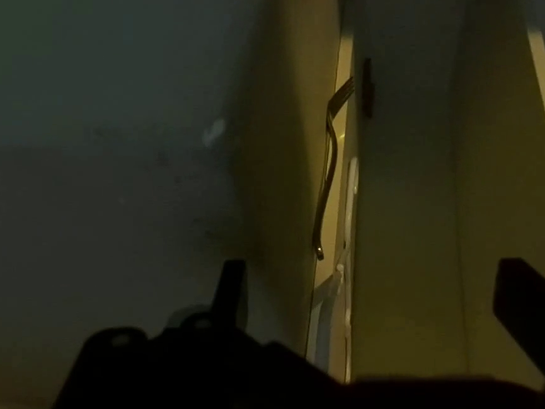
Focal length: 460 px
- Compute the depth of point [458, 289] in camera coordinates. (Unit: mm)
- ~711 mm
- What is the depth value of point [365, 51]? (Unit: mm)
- ~865 mm
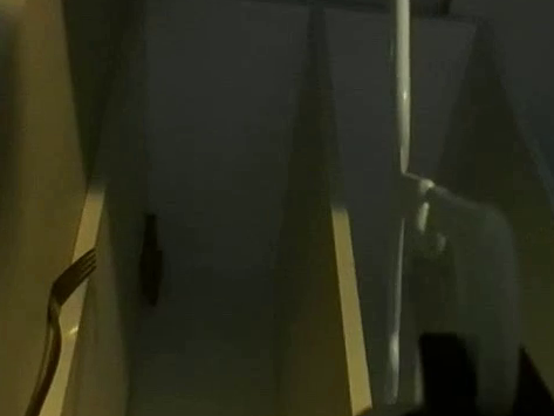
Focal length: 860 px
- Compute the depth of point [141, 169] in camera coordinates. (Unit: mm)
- ~954 mm
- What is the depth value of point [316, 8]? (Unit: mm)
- ~920 mm
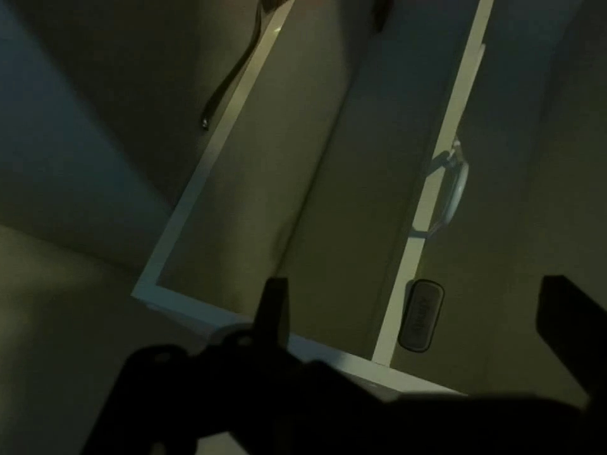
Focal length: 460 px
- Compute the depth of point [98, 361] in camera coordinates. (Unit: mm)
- ~629 mm
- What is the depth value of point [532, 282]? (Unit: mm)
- ~592 mm
